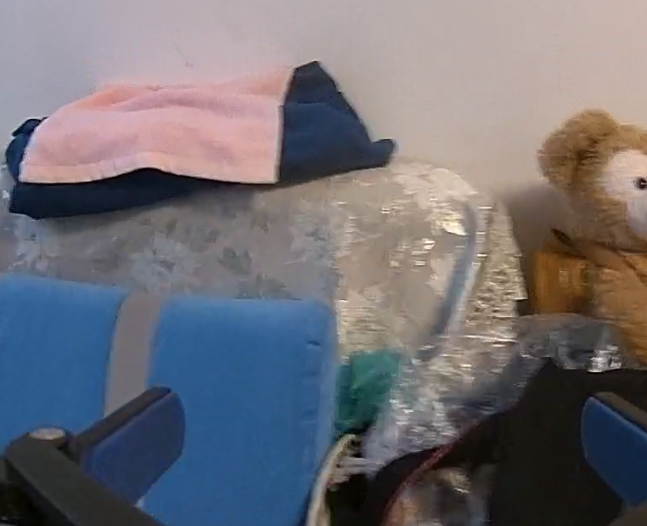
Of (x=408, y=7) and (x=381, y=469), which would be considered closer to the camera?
(x=381, y=469)

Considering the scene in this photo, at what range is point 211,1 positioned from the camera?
2.349ft

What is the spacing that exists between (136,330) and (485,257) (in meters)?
0.374

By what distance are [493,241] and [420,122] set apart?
0.549ft

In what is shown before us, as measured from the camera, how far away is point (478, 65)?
70.4 centimetres

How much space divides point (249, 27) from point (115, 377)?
0.436m

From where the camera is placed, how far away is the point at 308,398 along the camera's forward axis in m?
0.584

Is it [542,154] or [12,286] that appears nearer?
[12,286]

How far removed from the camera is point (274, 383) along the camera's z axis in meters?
0.576

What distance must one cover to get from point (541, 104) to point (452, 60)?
120 mm

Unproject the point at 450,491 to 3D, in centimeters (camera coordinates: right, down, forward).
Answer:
(10.4, 19.4, 50.2)

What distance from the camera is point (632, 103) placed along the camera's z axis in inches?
27.30

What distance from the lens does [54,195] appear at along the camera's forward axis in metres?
0.618

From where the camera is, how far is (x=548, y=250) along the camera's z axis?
0.762m

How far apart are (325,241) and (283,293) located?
7.0 centimetres

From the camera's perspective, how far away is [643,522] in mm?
63

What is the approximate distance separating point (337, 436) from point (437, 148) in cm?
35.6

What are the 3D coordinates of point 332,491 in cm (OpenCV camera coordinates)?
(0.5, 21.7, 57.5)

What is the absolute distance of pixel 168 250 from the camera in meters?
0.650

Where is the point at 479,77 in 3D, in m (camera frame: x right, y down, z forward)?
(0.181, -0.219, 0.708)

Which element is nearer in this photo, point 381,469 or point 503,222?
point 381,469
